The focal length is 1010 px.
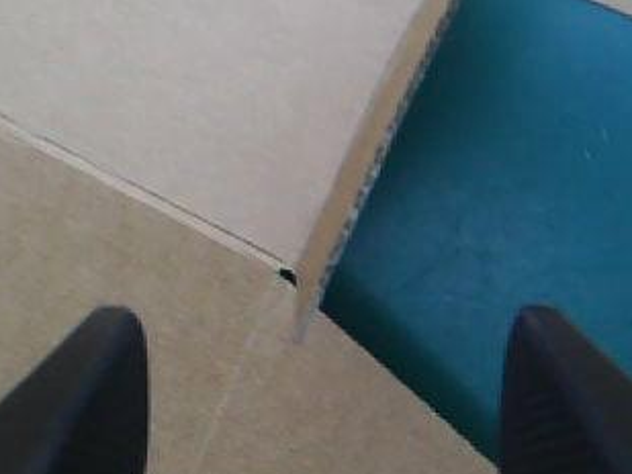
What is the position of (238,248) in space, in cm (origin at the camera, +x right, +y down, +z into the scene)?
(-2.2, 0.3, 29.1)

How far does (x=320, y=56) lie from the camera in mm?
275

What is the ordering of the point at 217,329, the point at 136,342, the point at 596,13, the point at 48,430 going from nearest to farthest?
the point at 48,430
the point at 136,342
the point at 596,13
the point at 217,329

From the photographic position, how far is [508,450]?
119 millimetres

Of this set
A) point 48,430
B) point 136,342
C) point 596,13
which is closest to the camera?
point 48,430

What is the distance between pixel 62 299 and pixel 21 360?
0.025m

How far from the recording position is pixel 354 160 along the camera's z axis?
0.276 m

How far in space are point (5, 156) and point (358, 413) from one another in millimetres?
130

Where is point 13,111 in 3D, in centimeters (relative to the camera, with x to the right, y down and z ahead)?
(-9.1, -3.8, 30.3)

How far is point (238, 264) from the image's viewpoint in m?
0.293

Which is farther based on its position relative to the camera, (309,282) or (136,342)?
(309,282)

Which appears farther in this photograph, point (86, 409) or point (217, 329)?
point (217, 329)

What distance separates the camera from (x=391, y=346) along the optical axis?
0.288 m

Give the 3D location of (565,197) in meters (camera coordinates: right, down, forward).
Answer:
(0.065, -0.011, 0.267)

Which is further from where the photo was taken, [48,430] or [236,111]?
[236,111]

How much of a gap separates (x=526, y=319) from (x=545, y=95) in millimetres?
157

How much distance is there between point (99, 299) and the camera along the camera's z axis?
12.08 inches

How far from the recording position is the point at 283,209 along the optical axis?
28.6 cm

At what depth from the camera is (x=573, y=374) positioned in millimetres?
102

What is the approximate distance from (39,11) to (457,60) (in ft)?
0.408

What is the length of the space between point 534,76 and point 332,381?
0.102 metres

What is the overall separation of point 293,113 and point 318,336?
0.208 ft

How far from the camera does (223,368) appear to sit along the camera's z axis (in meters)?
0.300
